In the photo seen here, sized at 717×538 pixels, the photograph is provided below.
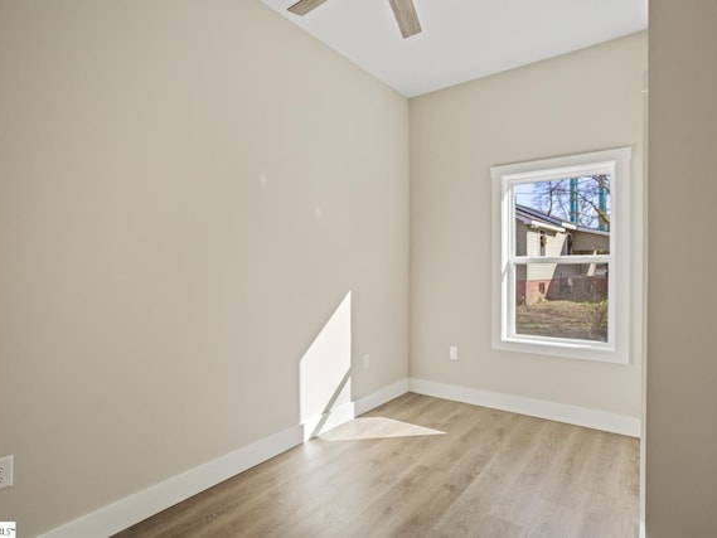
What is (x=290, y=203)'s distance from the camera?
2865mm

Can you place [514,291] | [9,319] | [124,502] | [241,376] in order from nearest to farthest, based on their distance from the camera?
[9,319] < [124,502] < [241,376] < [514,291]

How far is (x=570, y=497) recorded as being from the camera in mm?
2194

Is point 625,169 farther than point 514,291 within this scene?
No

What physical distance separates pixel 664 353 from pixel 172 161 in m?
2.28

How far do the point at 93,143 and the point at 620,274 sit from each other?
342 centimetres

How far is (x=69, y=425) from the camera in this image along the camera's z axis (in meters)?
1.83

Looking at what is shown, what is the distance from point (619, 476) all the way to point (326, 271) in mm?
2295

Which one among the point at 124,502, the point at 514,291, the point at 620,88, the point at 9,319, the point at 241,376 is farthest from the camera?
the point at 514,291

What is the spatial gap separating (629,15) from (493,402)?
3103 mm

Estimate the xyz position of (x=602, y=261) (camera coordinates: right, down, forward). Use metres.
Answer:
(1.92, -0.06, 3.17)

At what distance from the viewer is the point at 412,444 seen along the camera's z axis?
114 inches

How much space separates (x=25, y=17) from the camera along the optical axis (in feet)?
5.56

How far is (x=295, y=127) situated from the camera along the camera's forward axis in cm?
290

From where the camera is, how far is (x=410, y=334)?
13.7 feet

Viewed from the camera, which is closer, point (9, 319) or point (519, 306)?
point (9, 319)

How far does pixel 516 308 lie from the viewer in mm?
3625

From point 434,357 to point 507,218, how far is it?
148 cm

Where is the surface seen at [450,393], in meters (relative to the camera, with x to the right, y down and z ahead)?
(0.87, 1.18, 3.86)

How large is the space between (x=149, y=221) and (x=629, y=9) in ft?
10.7

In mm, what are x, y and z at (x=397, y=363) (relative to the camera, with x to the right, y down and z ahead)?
(386, 922, 4003)

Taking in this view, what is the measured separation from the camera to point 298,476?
2456mm

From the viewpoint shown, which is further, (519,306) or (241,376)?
(519,306)
